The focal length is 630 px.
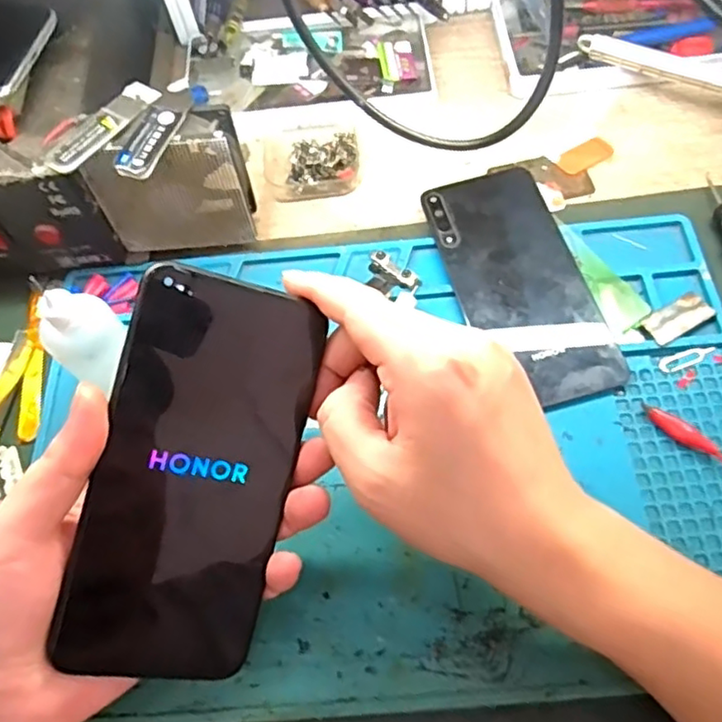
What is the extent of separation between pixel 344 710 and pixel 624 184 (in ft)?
1.116

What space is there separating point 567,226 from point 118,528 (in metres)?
0.371

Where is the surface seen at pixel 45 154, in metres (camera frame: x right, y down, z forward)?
(-0.161, -0.106, 0.326)

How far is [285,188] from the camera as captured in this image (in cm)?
42.0

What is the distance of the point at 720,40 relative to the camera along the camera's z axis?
43.9cm

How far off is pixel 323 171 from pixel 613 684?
32.4 cm

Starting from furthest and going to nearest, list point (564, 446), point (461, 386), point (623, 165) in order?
point (623, 165)
point (564, 446)
point (461, 386)

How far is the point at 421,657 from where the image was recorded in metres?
0.284

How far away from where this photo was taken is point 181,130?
326 mm

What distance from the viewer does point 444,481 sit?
0.219 meters

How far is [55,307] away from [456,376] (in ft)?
0.633

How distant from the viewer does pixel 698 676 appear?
0.698 feet

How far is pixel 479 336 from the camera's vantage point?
233 mm

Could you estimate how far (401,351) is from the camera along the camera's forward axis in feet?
0.724

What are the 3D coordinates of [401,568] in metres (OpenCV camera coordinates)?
(0.020, 0.099, 0.303)

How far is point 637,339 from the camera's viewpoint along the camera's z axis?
1.129 feet

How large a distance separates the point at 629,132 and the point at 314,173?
0.700 feet

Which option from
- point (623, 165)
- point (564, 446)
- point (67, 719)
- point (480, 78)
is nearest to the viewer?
point (67, 719)

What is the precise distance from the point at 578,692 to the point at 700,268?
0.236m

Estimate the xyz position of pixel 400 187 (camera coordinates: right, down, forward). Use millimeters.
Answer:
(26, -116, 421)

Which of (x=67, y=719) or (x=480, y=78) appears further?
(x=480, y=78)

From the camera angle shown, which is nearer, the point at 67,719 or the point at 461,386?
the point at 461,386

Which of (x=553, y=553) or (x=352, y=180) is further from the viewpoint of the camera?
(x=352, y=180)
